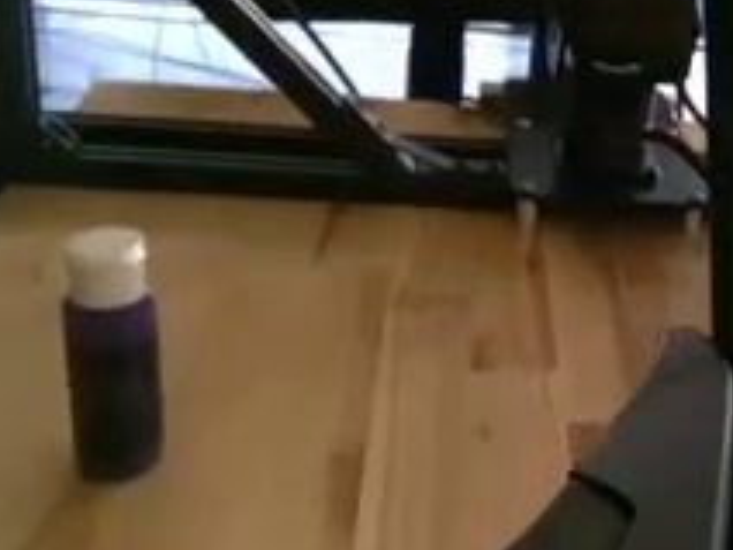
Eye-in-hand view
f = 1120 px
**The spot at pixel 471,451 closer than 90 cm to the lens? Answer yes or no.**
Yes

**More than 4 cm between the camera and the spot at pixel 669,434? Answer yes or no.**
Yes

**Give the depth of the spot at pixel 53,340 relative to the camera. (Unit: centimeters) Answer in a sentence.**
The spot at pixel 53,340 is at a depth of 58.5 cm.

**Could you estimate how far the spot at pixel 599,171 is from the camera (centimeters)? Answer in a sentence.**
The camera sees the spot at pixel 599,171 at a depth of 70.9 cm.

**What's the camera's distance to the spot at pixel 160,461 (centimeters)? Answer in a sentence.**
The spot at pixel 160,461 sits 50.5 cm from the camera.

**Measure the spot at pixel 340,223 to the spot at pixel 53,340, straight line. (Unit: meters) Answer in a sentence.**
From the spot at pixel 340,223 to the spot at pixel 53,340 it is 0.181 m.

